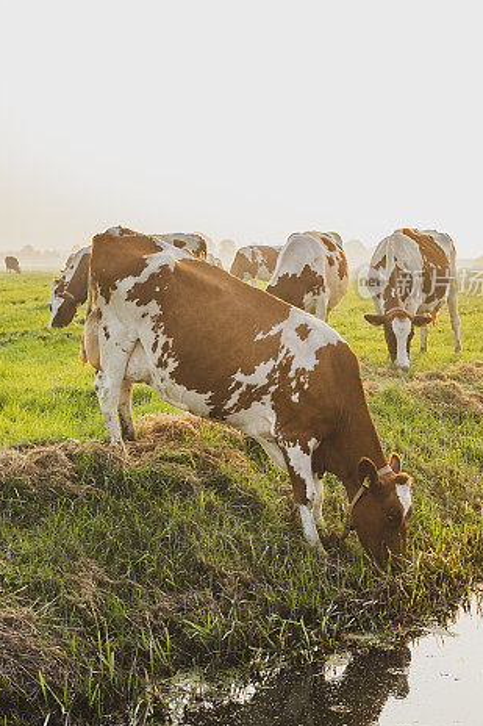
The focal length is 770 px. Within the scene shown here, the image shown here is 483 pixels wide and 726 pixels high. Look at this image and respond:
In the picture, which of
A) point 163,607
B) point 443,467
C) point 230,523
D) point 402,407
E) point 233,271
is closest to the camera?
point 163,607

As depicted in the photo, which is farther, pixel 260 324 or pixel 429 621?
pixel 260 324

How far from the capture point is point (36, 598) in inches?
223

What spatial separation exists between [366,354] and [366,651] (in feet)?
35.5

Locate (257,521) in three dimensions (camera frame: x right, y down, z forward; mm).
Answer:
(133, 1440, 7333)

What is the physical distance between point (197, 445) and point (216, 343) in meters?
1.79

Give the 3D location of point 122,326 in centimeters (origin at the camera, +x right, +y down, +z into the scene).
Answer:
(-127, -39, 819)

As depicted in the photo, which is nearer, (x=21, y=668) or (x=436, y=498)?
(x=21, y=668)

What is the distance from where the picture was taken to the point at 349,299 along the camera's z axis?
1321 inches

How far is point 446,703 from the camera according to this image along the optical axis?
5.20 metres

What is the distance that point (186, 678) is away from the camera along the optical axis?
541cm

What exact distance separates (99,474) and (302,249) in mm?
8771

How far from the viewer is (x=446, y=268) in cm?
1863

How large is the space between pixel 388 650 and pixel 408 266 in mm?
12015

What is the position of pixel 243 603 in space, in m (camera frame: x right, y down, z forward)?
(0.00, 1.81, 6.14)

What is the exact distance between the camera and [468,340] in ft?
66.7

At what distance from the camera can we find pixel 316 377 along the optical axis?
7.26 meters

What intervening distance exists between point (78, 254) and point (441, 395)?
11182 millimetres

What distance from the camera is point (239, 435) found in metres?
9.53

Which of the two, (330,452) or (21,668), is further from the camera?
(330,452)

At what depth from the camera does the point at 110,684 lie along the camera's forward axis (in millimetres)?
5121

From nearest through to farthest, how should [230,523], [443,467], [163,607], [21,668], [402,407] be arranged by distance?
1. [21,668]
2. [163,607]
3. [230,523]
4. [443,467]
5. [402,407]

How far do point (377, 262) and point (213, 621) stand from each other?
12952mm
